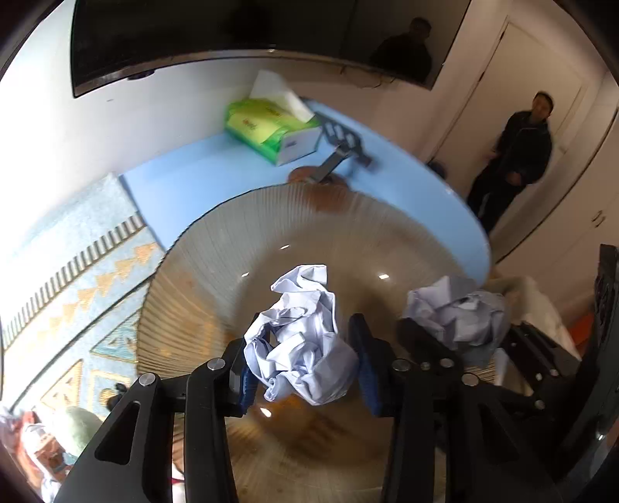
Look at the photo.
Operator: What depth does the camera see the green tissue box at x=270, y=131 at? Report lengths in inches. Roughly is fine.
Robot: 12
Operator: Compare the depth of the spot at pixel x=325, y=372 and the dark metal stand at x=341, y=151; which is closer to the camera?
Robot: spot at pixel x=325, y=372
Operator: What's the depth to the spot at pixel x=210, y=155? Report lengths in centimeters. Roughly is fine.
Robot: 31
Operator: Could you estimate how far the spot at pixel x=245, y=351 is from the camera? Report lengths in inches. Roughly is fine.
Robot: 3
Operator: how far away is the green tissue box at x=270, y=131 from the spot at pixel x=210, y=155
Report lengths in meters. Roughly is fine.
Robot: 0.10
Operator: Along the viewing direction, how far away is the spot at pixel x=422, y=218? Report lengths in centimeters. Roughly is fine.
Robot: 32
